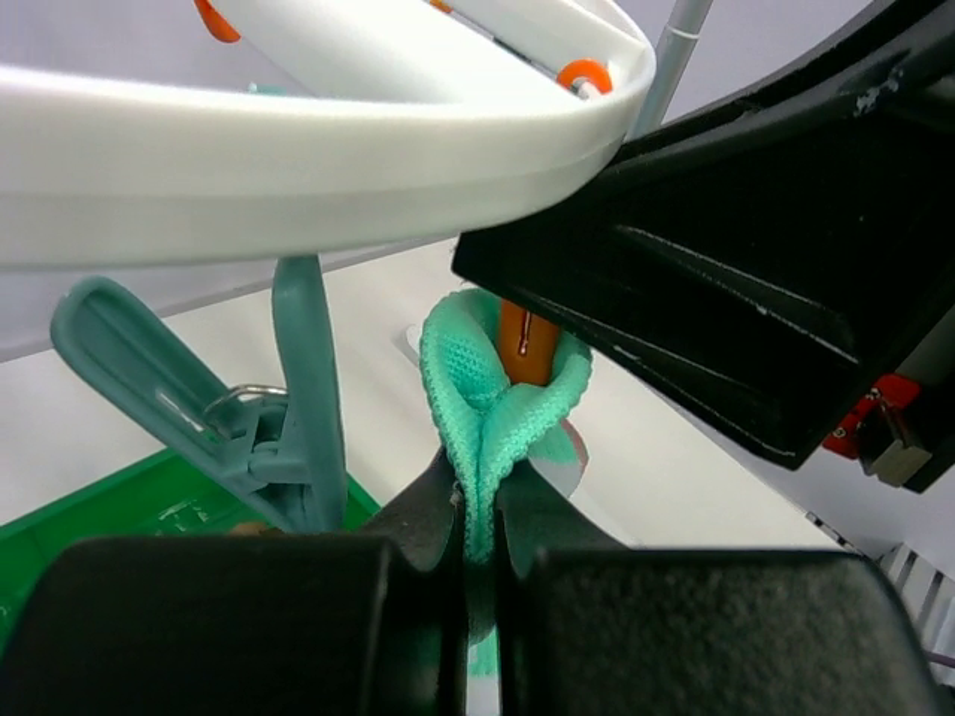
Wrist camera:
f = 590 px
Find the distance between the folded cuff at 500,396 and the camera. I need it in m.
0.126 m.
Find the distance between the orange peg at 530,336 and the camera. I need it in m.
0.129 m.
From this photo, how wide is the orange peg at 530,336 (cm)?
Probably around 1.3 cm.
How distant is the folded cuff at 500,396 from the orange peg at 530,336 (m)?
Approximately 0.015 m.
